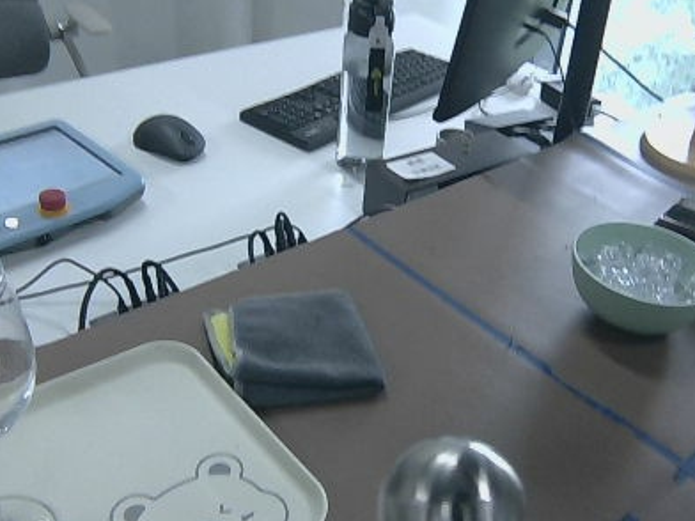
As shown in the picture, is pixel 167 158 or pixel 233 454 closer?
pixel 233 454

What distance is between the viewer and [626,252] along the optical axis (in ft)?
2.543

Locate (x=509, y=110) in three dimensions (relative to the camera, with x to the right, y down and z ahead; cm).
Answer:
(27.1, -25.0, 136.6)

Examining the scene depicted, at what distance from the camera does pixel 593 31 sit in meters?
1.112

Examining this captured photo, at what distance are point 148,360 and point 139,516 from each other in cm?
15.1

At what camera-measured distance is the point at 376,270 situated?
31.27 inches

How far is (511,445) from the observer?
2.016ft

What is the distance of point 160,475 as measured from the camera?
566mm

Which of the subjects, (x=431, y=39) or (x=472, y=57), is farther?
(x=431, y=39)

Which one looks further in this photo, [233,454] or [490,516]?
[233,454]

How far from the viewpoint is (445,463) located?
4.49 inches

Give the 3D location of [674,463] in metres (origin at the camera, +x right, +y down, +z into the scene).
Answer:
(0.247, 0.154, 0.609)

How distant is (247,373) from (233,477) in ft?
0.289

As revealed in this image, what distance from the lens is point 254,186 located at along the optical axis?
1117 mm

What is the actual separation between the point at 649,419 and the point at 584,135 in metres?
0.540

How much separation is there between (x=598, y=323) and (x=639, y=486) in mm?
194

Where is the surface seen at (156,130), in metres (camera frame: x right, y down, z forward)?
(-0.265, -0.182, 1.172)

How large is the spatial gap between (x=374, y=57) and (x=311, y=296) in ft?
1.564

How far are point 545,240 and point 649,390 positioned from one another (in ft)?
0.766

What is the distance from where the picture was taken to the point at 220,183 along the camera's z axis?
1.118 m

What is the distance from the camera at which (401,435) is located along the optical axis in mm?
616

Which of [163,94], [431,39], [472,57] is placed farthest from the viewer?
[431,39]

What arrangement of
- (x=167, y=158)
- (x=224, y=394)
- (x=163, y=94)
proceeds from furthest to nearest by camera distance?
(x=163, y=94), (x=167, y=158), (x=224, y=394)
